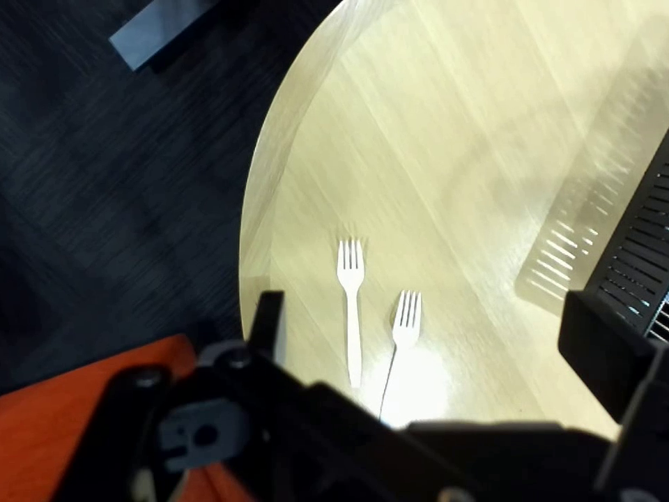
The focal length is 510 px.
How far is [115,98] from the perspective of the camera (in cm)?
97.6

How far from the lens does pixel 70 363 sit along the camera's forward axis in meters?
1.115

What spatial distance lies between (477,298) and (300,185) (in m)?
0.206

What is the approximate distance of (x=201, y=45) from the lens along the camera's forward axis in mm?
964

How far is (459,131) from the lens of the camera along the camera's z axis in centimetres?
47.2

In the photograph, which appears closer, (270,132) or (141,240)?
(270,132)

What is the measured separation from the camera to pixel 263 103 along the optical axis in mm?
999

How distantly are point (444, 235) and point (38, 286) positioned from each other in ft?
3.063

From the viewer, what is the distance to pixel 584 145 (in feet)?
1.570

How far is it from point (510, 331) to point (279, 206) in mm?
264

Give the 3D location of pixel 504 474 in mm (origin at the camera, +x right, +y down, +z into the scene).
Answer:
(28, 37, 85)

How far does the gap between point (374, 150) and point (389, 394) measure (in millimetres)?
252

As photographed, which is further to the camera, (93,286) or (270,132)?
(93,286)

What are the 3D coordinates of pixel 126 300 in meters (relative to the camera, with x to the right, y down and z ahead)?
(-0.441, 0.106, 1.076)

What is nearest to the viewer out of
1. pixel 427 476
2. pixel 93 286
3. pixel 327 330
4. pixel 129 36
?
pixel 427 476

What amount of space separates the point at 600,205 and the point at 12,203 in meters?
1.046

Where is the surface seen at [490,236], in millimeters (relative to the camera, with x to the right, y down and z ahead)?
(150, -14, 495)

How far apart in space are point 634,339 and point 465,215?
370mm

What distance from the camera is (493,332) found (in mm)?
520

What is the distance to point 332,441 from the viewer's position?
83mm

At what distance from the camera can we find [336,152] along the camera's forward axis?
47.1cm

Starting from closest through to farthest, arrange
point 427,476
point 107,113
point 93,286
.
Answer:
point 427,476, point 107,113, point 93,286
